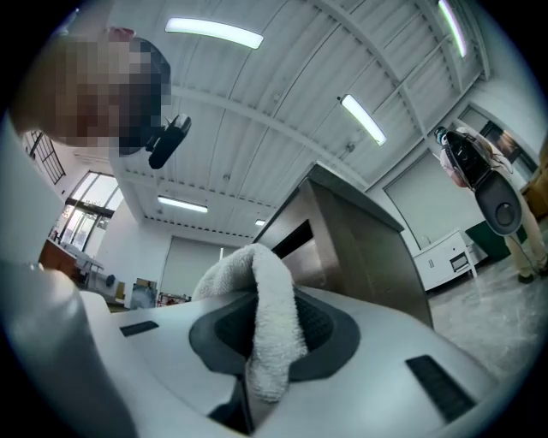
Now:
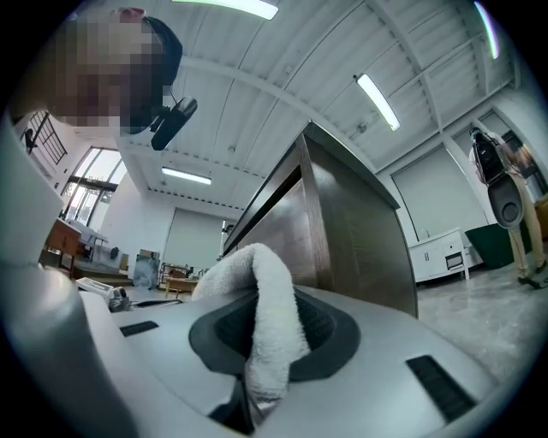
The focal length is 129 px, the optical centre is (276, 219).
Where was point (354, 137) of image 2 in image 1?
[344, 156]
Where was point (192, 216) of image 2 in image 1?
[189, 244]
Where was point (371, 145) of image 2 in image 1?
[360, 163]
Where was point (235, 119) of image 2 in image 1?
[228, 148]
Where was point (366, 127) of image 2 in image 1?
[354, 146]
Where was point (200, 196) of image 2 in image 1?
[197, 224]
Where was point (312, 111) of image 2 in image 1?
[301, 137]
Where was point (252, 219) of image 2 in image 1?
hidden
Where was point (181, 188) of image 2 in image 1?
[177, 216]
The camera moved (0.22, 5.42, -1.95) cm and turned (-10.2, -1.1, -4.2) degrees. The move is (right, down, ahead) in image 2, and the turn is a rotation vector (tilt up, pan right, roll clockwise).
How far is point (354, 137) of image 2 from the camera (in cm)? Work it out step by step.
Match in image 1: (344, 156)
Lens distortion: too large to triangulate
Depth by eye ≈ 223.8 cm
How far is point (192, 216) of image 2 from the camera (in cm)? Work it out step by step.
Match in image 1: (189, 244)
Lens distortion: too large to triangulate
Depth by eye ≈ 424.2 cm
